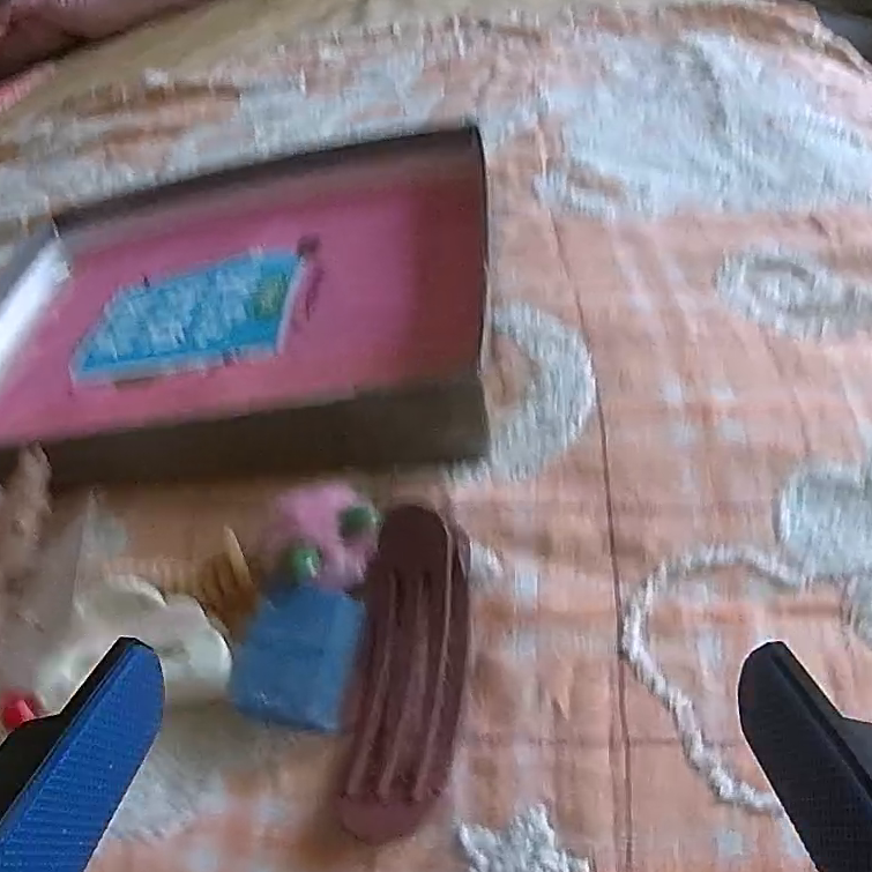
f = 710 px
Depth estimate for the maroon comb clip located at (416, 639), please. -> about 21 cm
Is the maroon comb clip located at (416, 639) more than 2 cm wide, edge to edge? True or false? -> true
